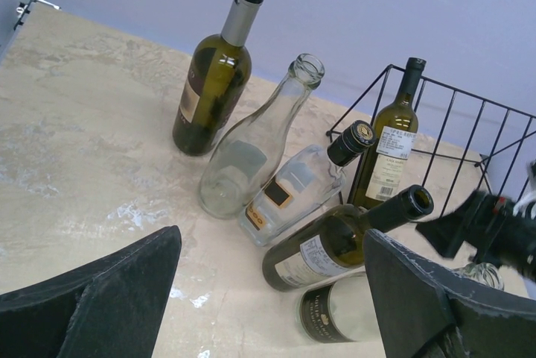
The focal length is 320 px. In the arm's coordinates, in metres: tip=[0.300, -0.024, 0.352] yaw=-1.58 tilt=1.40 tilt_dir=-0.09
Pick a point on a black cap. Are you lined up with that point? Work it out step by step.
Black cap: at (356, 139)
Spot straight below the gripper: (167, 321)
Error right in the picture ≈ 0.115 m
Error up in the picture ≈ 0.139 m
Picture right, in the arm's axes = (cos(yaw), sin(yaw)) = (cos(-1.58), sin(-1.58)) = (-0.009, -1.000)
Picture up, in the arm's axes = (-sin(yaw), cos(yaw)) = (1.000, -0.009)
Move = error right × picture right + error up × picture up = 0.115 × (-0.009, -1.000) + 0.139 × (1.000, -0.009) = (0.138, -0.116) m
Goal = tip + move = (0.300, -0.024) + (0.138, -0.116) = (0.438, -0.140) m
Length of the move = √(0.138² + (-0.116)²) = 0.180 m
Lined up (within 0.02 m)? 0.180 ≥ 0.02, so no
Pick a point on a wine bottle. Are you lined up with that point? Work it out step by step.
Wine bottle: at (382, 162)
Spot straight below the gripper: (167, 321)
Error right in the picture ≈ 0.287 m
Error up in the picture ≈ 0.252 m
Picture right, in the arm's axes = (cos(yaw), sin(yaw)) = (cos(-1.58), sin(-1.58)) = (-0.009, -1.000)
Picture up, in the arm's axes = (-sin(yaw), cos(yaw)) = (1.000, -0.009)
Move = error right × picture right + error up × picture up = 0.287 × (-0.009, -1.000) + 0.252 × (1.000, -0.009) = (0.249, -0.289) m
Goal = tip + move = (0.300, -0.024) + (0.249, -0.289) = (0.549, -0.313) m
Length of the move = √(0.249² + (-0.289)²) = 0.381 m
Lined up (within 0.02 m)? 0.381 ≥ 0.02, so no
